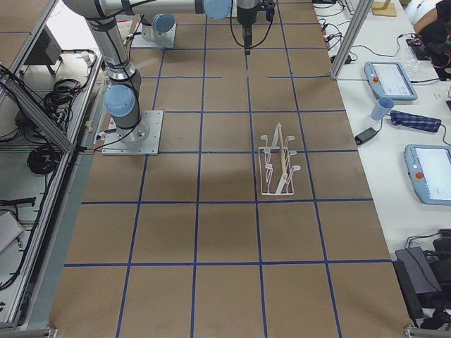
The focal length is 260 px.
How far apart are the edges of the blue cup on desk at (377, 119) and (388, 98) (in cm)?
12.4
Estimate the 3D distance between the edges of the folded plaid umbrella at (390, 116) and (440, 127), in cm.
23.6
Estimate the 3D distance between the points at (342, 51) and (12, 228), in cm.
215.3
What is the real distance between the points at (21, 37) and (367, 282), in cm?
218.2
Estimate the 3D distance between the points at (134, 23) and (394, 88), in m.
1.610
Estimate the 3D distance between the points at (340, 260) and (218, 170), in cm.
58.2
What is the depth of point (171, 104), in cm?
132.6
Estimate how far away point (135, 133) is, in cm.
116.4
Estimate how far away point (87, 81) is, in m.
2.327
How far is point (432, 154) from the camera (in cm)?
122.3
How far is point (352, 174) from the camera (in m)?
1.119
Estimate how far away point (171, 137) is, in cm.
122.6
